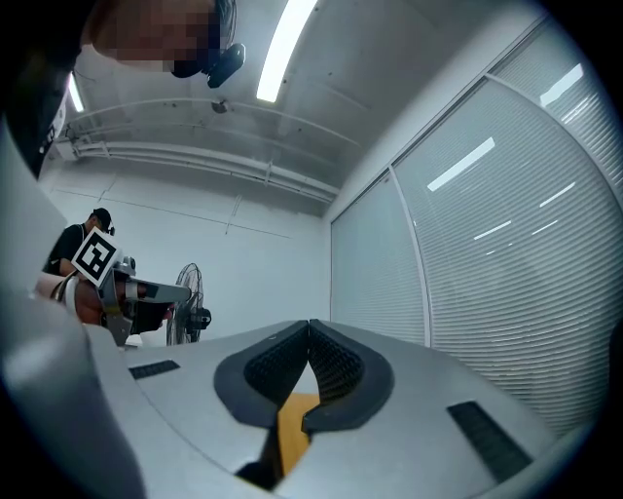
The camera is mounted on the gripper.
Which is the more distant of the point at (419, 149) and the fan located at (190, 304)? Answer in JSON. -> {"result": "point at (419, 149)"}
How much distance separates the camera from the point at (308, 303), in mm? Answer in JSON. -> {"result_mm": 1798}
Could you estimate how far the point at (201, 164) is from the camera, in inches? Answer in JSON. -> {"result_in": 61.5}
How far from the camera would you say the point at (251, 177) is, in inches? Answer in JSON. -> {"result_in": 72.6}
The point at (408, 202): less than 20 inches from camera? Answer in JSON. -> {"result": false}
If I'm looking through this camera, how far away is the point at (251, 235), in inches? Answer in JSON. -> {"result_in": 76.3}
